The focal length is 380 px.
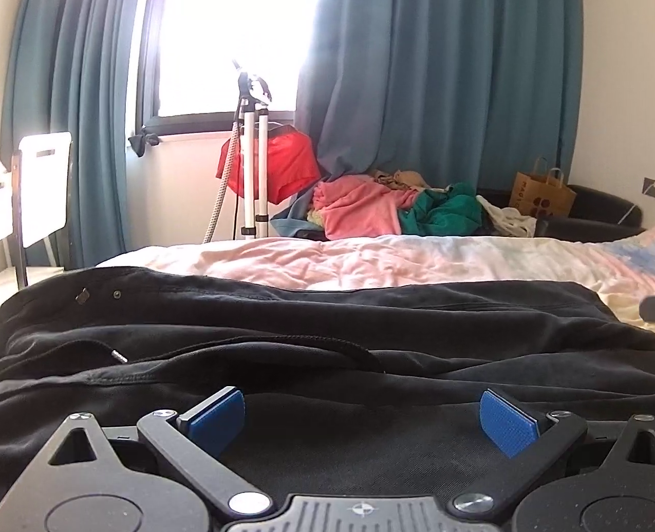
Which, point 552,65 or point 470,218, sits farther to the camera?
point 552,65

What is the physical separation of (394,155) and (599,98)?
1.27m

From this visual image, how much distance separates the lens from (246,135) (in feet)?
3.87

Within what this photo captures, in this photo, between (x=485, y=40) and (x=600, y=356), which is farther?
(x=485, y=40)

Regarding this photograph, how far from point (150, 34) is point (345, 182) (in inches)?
50.65

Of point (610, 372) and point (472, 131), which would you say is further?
point (472, 131)

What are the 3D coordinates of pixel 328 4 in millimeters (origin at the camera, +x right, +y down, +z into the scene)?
(-31, -1226, 1487)

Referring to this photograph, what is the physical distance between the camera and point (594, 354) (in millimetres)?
391

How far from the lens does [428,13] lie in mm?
1536

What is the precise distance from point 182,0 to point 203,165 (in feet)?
3.04

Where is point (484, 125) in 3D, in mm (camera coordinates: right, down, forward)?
(772, -731, 1733)

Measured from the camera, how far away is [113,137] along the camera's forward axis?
1.50 meters

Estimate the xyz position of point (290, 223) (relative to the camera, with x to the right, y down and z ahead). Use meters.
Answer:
(-0.153, -0.177, 1.574)

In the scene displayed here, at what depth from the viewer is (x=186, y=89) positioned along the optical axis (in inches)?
66.36

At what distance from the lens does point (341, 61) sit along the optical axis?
1573 mm

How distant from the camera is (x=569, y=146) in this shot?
6.170 ft

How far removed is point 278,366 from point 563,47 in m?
2.40

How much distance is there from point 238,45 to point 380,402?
186.0 centimetres

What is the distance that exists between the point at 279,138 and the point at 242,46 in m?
0.70

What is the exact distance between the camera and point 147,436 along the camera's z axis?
8.2cm

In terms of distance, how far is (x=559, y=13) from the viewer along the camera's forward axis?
5.135 feet

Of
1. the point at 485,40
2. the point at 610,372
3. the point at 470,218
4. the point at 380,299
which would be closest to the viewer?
the point at 610,372

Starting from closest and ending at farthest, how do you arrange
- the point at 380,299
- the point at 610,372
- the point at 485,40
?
1. the point at 610,372
2. the point at 380,299
3. the point at 485,40
